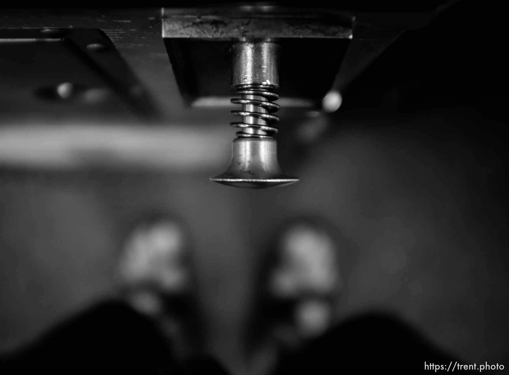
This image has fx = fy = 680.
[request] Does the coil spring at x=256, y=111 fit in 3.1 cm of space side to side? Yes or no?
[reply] yes
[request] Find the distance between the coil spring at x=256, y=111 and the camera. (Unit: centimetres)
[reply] It's about 23.9 cm away.
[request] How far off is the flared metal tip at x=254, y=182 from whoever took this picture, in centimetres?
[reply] 23.0 cm.
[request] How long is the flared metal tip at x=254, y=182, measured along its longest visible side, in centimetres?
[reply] close to 3.0 cm
